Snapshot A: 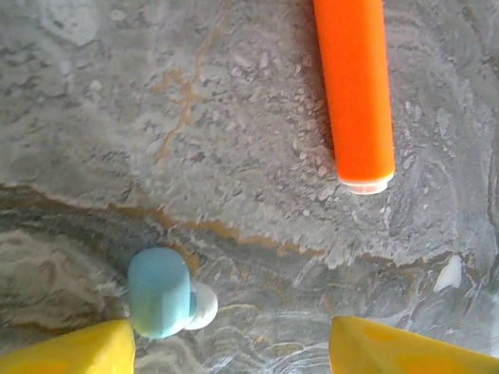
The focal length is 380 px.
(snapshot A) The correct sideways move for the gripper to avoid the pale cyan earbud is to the right.
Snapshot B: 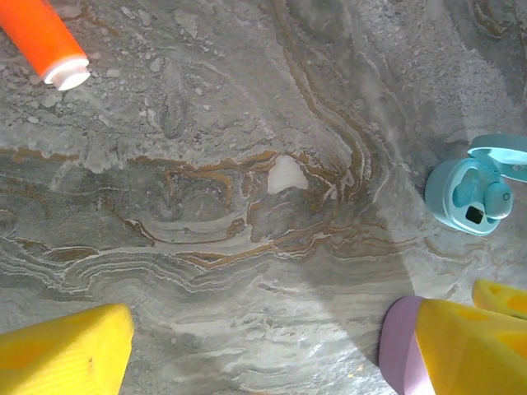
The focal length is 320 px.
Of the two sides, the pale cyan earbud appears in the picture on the right.
